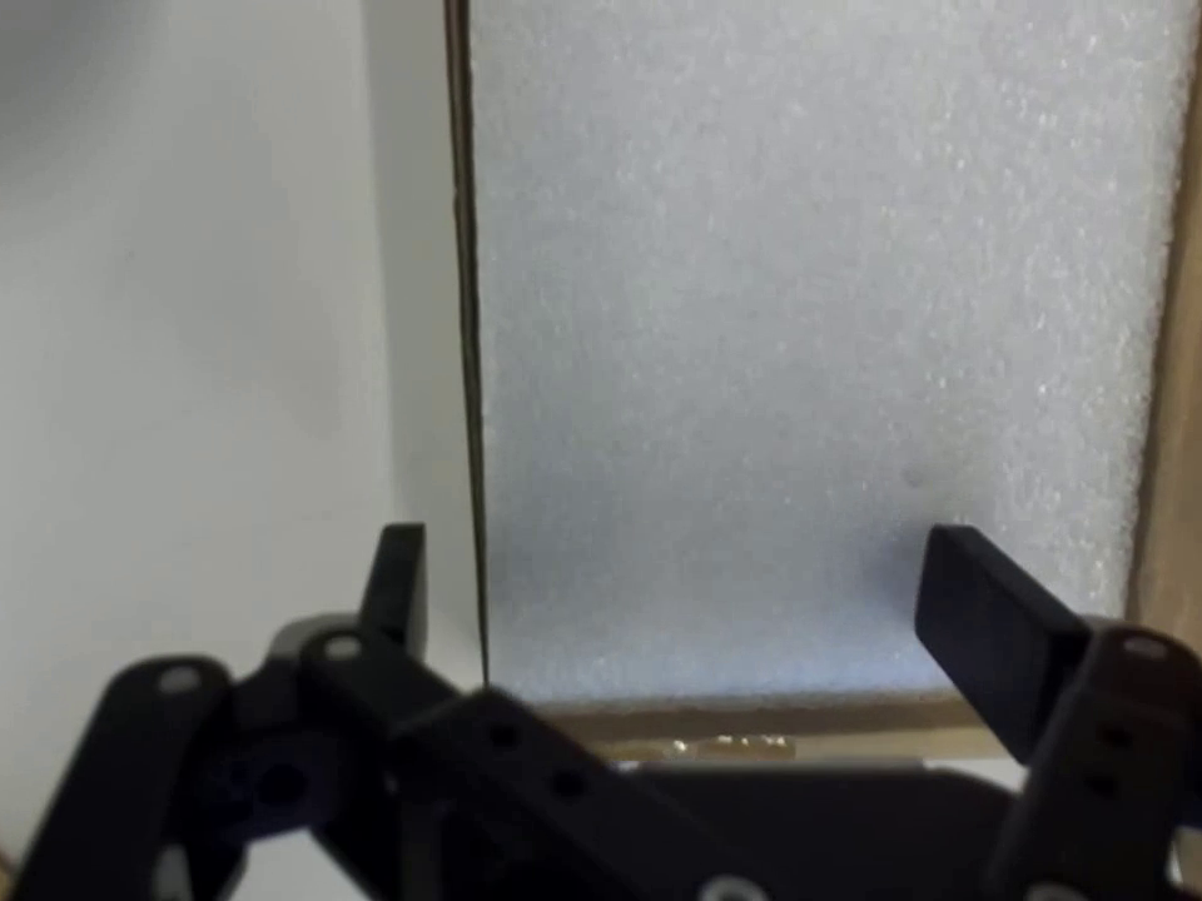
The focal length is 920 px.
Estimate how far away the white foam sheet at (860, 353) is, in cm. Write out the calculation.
Physical size ≈ 14.5 cm
Edge pixels: (482, 353), (1152, 353)
Size in pixels = 1152 - 482 = 670 px
Depth = focal length * physical size / size in pixels = 920 * 14.5 / 670 = 19.9 cm
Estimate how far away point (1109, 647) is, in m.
0.12
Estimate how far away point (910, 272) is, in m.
0.20
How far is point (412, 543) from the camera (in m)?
0.15
